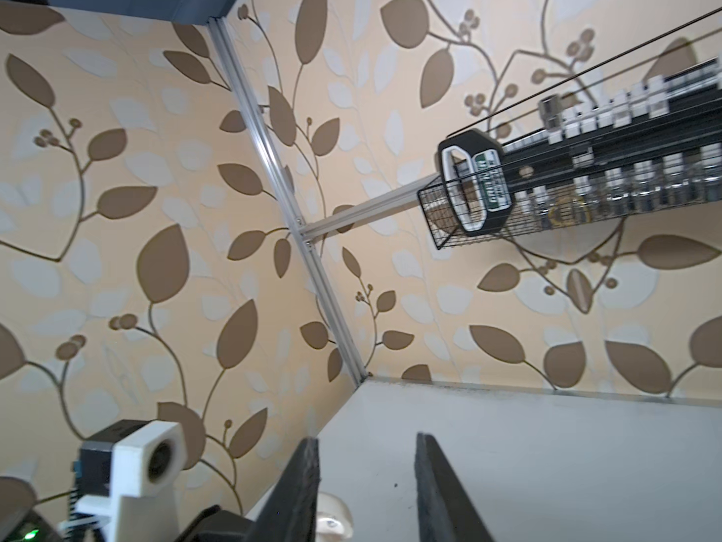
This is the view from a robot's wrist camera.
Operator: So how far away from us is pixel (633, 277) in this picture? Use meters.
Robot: Approximately 0.495 meters.
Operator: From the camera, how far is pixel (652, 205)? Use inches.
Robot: Approximately 12.8 inches.
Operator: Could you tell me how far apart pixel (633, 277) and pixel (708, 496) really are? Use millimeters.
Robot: Approximately 260 millimeters.
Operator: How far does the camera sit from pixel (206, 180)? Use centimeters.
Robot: Approximately 76.2 centimeters.
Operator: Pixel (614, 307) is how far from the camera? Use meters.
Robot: Approximately 0.524 meters.
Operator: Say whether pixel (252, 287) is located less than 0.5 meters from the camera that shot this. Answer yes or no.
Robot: No.
